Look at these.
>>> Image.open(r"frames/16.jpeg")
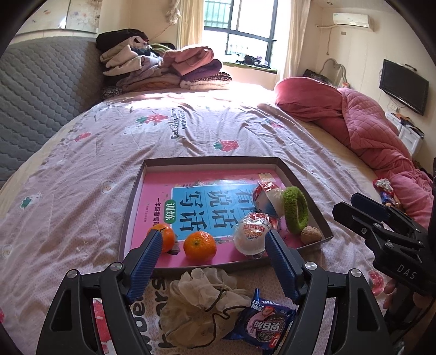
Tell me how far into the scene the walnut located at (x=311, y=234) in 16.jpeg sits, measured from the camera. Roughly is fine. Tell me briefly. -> Maybe 208 mm.
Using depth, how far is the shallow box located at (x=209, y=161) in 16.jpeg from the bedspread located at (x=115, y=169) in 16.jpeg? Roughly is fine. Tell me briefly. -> Roughly 211 mm.
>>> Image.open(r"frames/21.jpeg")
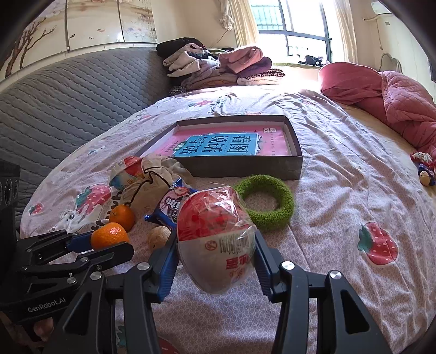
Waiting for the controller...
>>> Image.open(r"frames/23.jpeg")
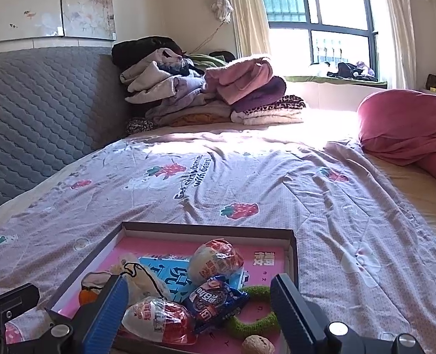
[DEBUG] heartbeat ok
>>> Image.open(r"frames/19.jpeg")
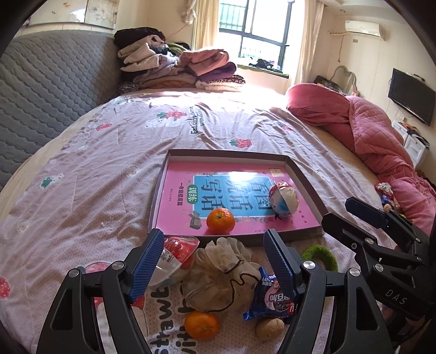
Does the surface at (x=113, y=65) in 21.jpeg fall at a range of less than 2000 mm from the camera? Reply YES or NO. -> YES
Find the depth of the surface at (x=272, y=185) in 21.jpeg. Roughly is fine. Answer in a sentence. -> It's roughly 191 mm from the lens.
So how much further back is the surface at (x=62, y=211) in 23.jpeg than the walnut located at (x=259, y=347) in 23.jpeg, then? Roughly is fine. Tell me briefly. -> By about 366 mm.
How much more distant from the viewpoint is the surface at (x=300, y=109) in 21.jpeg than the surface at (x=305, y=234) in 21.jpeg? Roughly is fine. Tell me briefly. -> About 326 mm further away.
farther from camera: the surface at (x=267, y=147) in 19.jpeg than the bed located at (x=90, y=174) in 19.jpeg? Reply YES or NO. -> YES
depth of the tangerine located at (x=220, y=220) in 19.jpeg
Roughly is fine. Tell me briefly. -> Close to 229 mm.
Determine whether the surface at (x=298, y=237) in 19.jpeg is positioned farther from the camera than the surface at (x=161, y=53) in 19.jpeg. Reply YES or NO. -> NO
